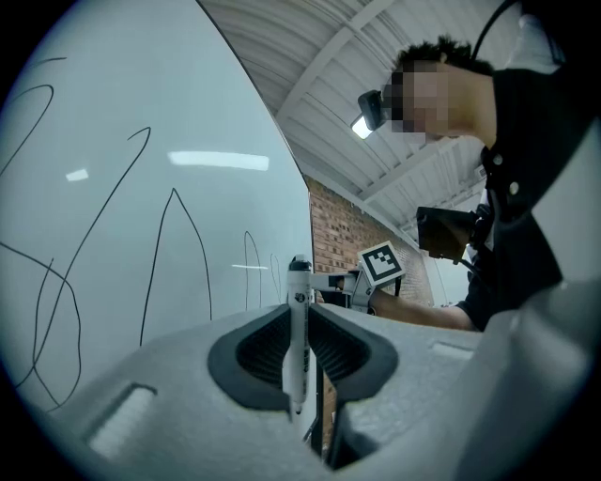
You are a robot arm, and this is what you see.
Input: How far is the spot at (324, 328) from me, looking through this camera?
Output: 3.3 inches.
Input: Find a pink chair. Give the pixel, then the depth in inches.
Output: No pink chair in view, so I can't say.
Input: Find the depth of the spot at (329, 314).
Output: 3.5 inches.
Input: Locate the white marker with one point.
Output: (298, 333)
